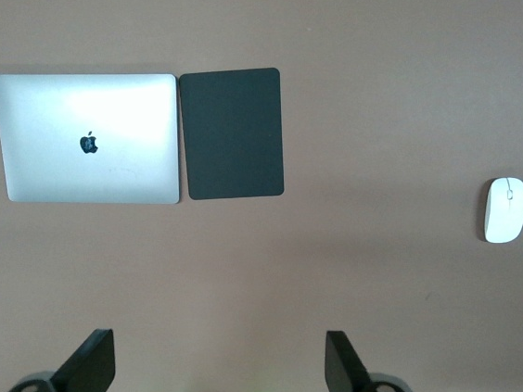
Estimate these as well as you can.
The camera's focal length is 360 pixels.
Please give distance of the silver laptop @ (85, 137) from the mouse @ (505, 200). Round it.

Best guess: 70 cm.

how wide would u say the silver laptop @ (85, 137) is
Round it.

About 21 cm.

How long is the silver laptop @ (85, 137) from one end to the other? Round it.

About 30 cm, I think.

